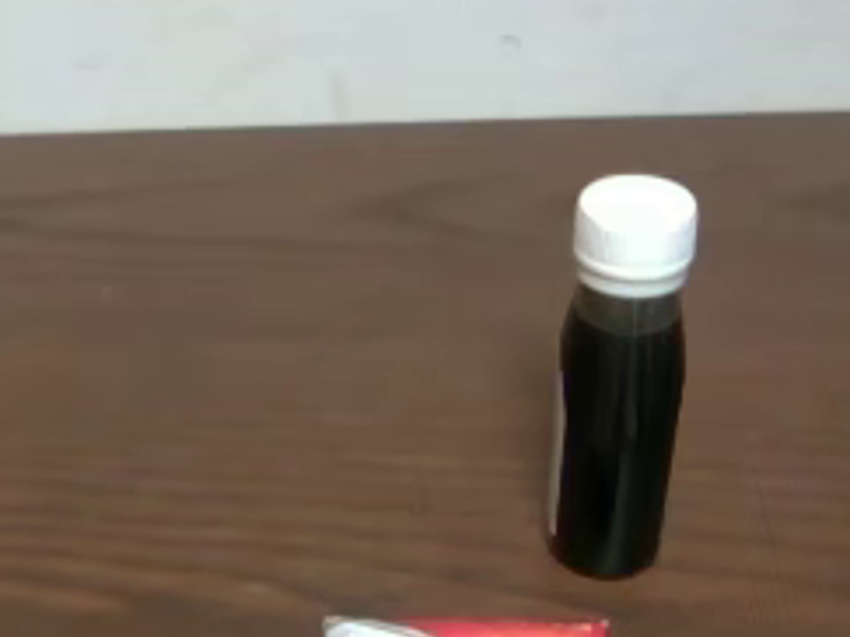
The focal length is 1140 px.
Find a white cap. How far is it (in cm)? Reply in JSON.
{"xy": [634, 211], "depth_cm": 28.0}
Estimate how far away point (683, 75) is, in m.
0.577
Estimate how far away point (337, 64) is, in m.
0.592
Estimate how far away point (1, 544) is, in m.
0.364
